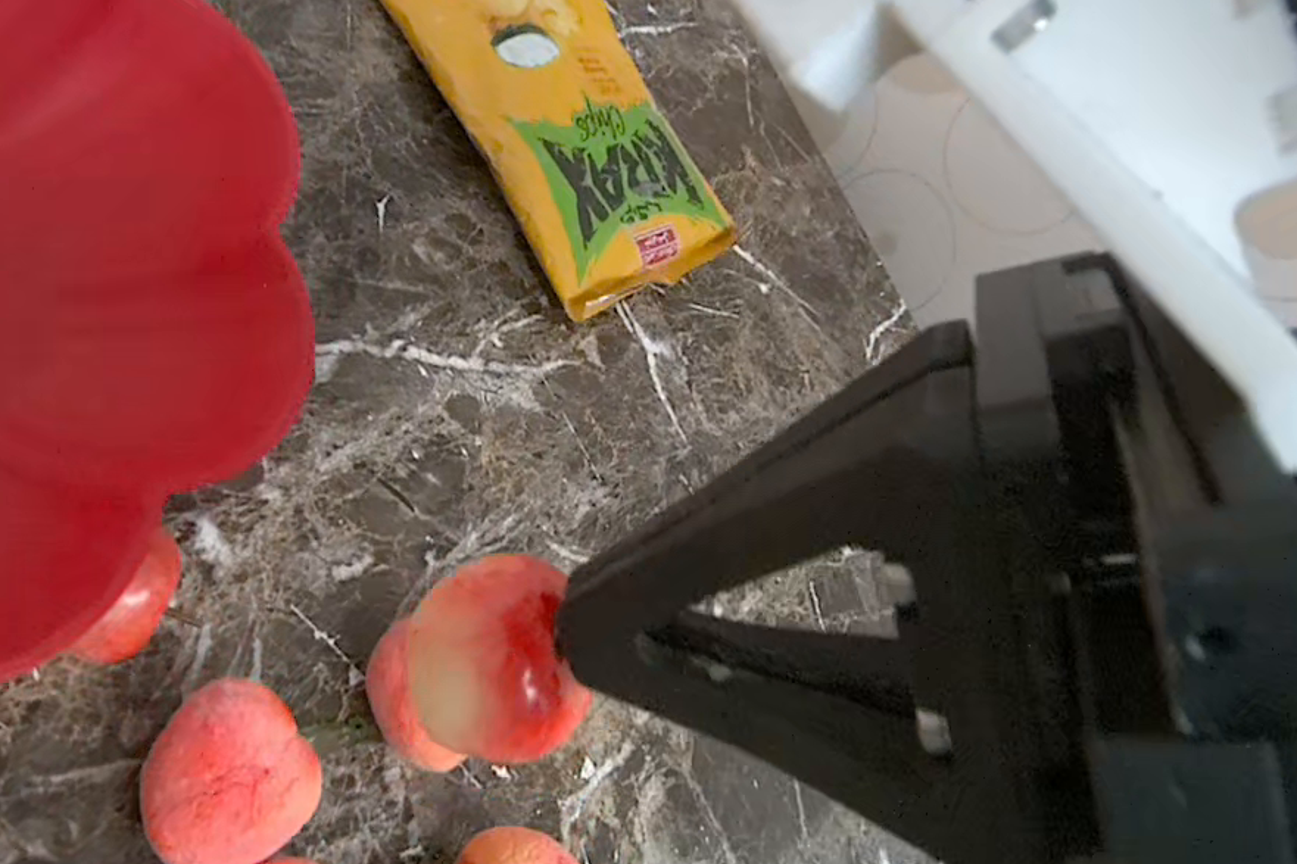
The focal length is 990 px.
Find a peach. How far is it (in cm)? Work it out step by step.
Pixel: (225, 767)
Opposite edges: (178, 709), (268, 857)
Size in pixels = √((268 - 178)² + (857 - 709)²) = 173 px
Actual size ≈ 3.9 cm
Distance = focal length · actual size / size in pixels = 990 · 3.9 / 173 = 22.3 cm
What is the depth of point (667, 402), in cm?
46.5
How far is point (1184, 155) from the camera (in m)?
0.119
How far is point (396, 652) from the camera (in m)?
0.291
